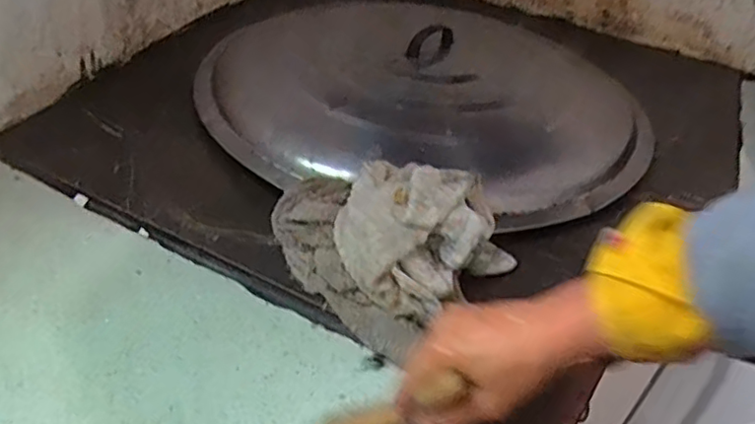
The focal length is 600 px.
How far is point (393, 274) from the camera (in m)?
0.633
